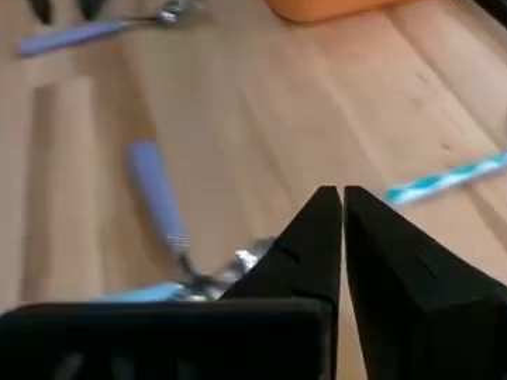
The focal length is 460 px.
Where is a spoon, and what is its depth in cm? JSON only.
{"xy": [189, 2], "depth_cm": 44.3}
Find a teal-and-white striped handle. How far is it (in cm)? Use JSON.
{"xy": [409, 192], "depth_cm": 28.2}
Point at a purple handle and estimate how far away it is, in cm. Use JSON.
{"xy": [148, 168], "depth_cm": 29.9}
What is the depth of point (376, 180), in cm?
29.9
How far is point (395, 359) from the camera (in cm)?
6.6
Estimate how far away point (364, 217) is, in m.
0.09
